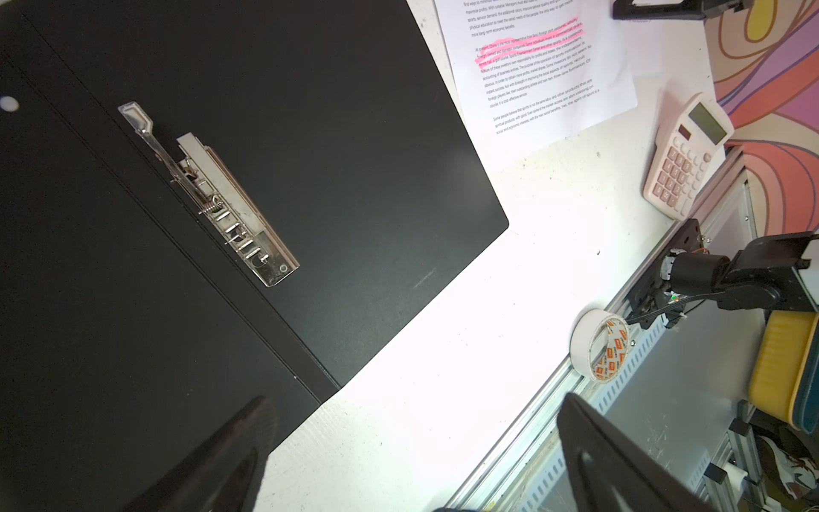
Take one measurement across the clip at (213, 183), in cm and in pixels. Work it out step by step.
Physical span ≈ 3.2 cm
Edge pixels: (193, 200), (229, 171)
Apparent span = √((229 - 193)² + (200 - 171)²) = 46 px
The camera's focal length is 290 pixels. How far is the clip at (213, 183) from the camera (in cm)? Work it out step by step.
Depth = focal length · physical span / apparent span = 290 · 3.2 / 46 = 20.2 cm
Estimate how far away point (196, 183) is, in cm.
19.5
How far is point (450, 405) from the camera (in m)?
0.310
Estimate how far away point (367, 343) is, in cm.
26.3
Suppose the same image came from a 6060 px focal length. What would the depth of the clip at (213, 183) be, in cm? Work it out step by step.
Depth = focal length · physical span / apparent span = 6060 · 3.2 / 46 = 421.6 cm
